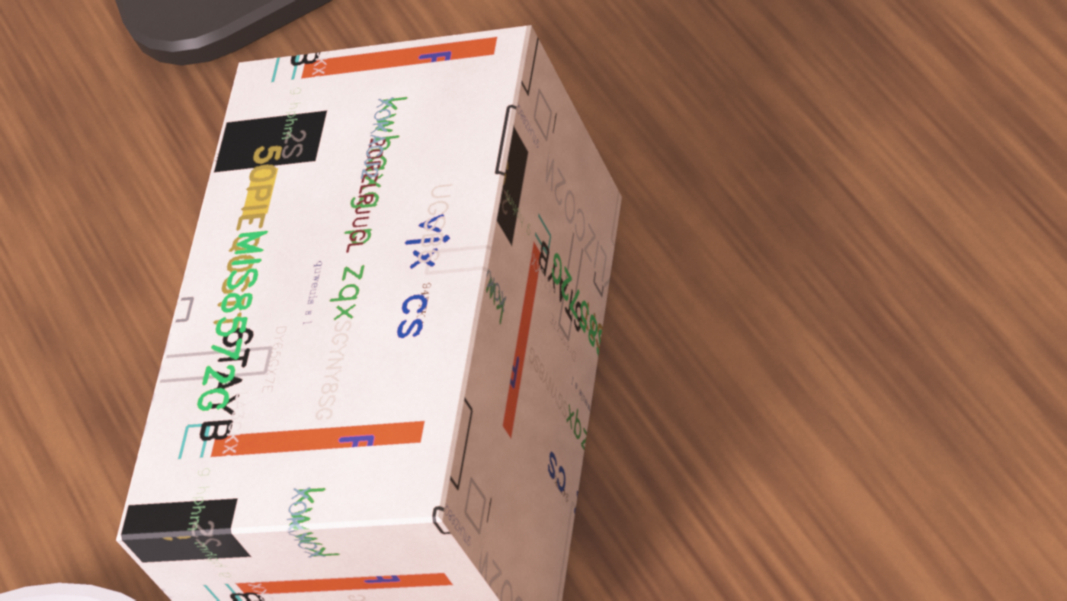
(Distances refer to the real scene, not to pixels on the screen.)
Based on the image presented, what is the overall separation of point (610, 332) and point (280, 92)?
0.096m

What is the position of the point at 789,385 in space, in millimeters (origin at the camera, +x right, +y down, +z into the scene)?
(58, 19, 601)

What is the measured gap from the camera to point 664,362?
61.7 cm

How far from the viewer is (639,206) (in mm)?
647

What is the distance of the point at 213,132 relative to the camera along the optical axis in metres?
0.714

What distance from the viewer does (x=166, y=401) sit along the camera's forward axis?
1.873 ft

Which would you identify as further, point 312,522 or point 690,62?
point 690,62

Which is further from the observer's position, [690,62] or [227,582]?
[690,62]

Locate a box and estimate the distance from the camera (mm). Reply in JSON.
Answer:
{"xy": [382, 334], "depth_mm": 561}

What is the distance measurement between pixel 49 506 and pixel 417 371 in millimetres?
147

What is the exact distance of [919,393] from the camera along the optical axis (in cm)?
58.7

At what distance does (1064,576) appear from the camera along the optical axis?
549 millimetres

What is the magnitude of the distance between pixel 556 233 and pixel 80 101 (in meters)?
0.194

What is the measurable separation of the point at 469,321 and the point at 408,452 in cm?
3.3

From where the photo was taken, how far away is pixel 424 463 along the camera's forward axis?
1.762 ft

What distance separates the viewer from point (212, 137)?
71.3 cm

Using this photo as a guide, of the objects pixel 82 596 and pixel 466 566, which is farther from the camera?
pixel 82 596

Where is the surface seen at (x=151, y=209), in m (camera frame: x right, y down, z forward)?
(-0.102, -0.024, 0.705)
